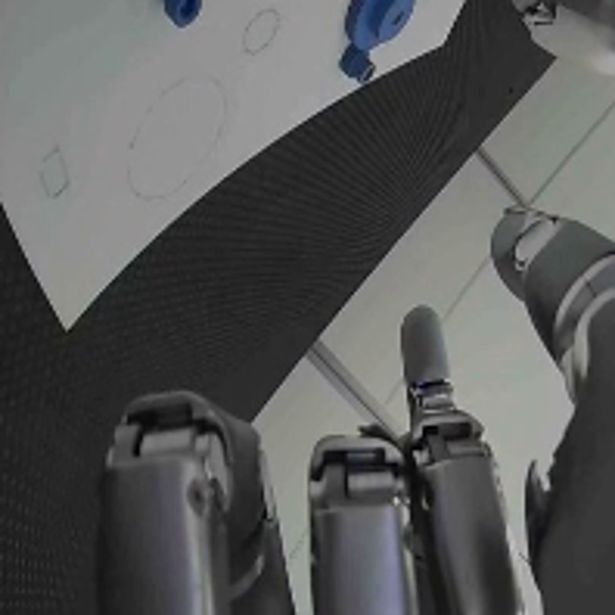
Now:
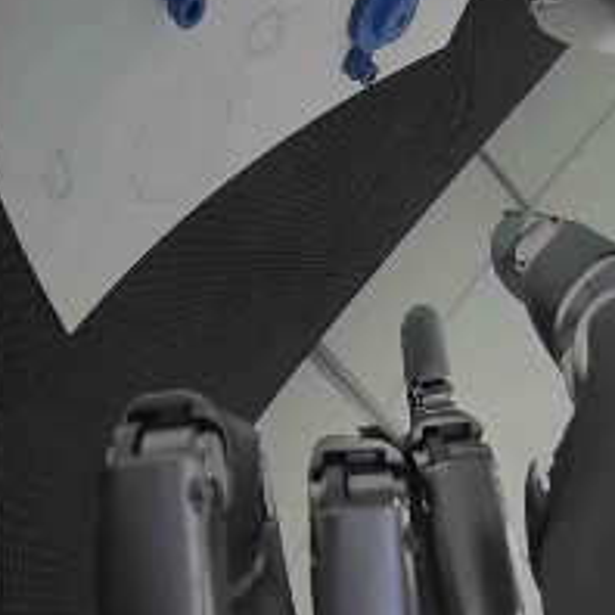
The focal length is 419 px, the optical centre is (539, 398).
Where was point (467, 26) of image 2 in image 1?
[464, 25]
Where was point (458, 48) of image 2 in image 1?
[454, 47]
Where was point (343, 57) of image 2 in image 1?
[339, 55]
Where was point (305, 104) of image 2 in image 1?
[302, 101]
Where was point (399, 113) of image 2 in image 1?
[396, 111]
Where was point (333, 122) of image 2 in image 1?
[330, 120]
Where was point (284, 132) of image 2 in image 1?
[280, 129]
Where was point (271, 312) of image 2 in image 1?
[269, 310]
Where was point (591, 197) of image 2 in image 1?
[590, 196]
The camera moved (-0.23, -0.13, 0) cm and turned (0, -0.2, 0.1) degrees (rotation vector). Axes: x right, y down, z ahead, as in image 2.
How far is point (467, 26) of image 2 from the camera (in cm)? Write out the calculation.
In image 1: (464, 25)
Lens distortion: too large to triangulate
Depth by eye ~ 41.5 cm
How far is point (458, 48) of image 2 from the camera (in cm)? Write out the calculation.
In image 1: (454, 47)
Lens distortion: too large to triangulate
Depth by eye ~ 44.6 cm
